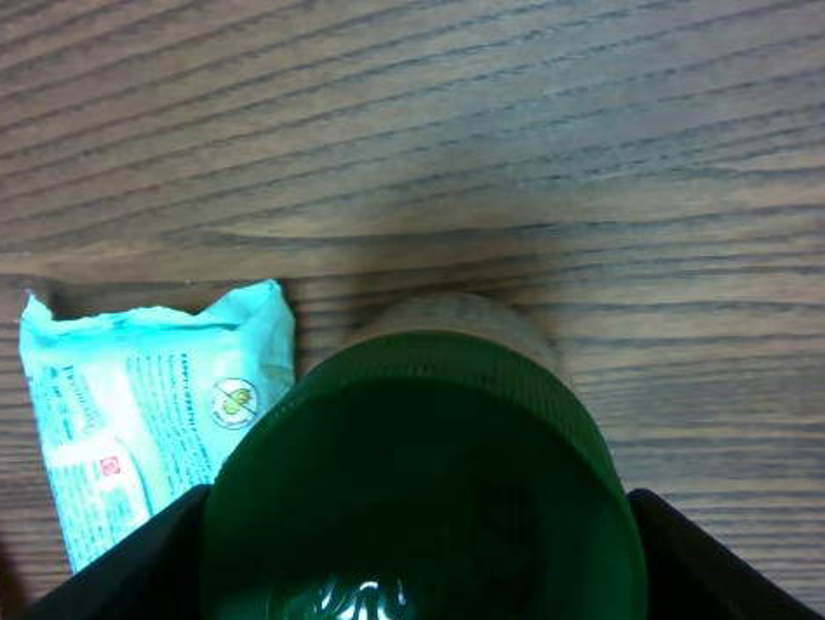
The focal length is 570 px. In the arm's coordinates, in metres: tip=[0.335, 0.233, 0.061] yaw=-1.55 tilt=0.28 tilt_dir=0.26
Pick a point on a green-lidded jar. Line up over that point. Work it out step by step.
Green-lidded jar: at (418, 505)
Going straight down, the gripper lands at: (429, 518)
Gap right in the picture: about 0.000 m
Gap up in the picture: about 0.011 m
Picture right, in the arm's axes = (cos(yaw), sin(yaw)) = (cos(-1.55), sin(-1.55)) = (0.021, -1.000)
Picture up, in the arm's axes = (-sin(yaw), cos(yaw)) = (1.000, 0.021)
Move = gap right * picture right + gap up * picture up = 0.000 * (0.021, -1.000) + 0.011 * (1.000, 0.021) = (0.011, 0.000) m
New position = tip + move = (0.335, 0.233) + (0.011, 0.000) = (0.346, 0.233) m
Distance to move = sqrt(0.011^2 + 0.000^2) = 0.011 m
Lined up before moving (within 0.02 m)? 0.011 < 0.02, so yes
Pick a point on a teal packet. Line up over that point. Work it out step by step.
Teal packet: at (159, 380)
Going straight down, the gripper lands at: (429, 518)
Gap right in the picture: about -0.072 m
Gap up in the picture: about 0.009 m
Picture right, in the arm's axes = (cos(yaw), sin(yaw)) = (cos(-1.55), sin(-1.55)) = (0.021, -1.000)
Picture up, in the arm's axes = (-sin(yaw), cos(yaw)) = (1.000, 0.021)
Move = gap right * picture right + gap up * picture up = -0.072 * (0.021, -1.000) + 0.009 * (1.000, 0.021) = (0.007, 0.072) m
New position = tip + move = (0.335, 0.233) + (0.007, 0.072) = (0.342, 0.305) m
Distance to move = sqrt(0.007^2 + 0.072^2) = 0.072 m
Lined up before moving (within 0.02 m)? 0.072 >= 0.02, so no
